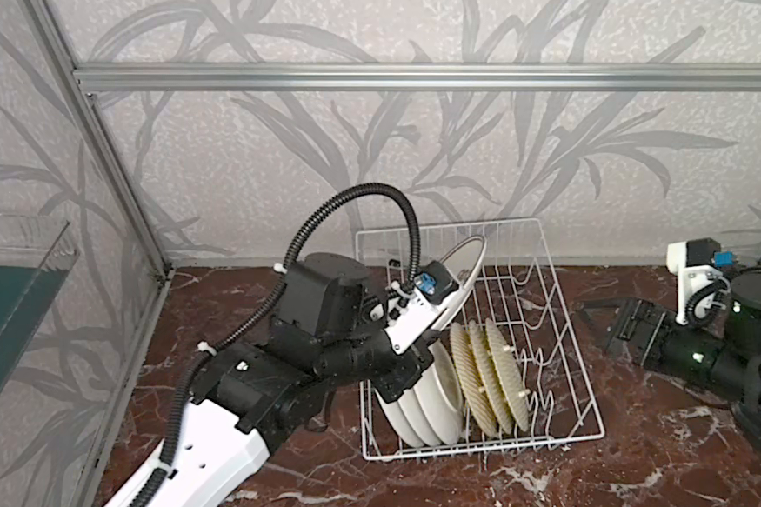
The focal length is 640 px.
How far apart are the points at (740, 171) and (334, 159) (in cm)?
71.4
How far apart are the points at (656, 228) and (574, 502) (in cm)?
57.6
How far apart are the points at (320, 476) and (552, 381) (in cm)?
40.6
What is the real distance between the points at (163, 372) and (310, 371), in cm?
65.3
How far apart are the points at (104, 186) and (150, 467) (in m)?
0.800
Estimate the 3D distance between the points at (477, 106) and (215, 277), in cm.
58.8
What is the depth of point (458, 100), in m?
1.024
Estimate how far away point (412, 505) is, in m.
0.928
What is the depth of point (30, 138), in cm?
90.1
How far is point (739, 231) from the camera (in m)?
1.232
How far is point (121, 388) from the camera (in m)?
1.113
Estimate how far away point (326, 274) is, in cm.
52.6
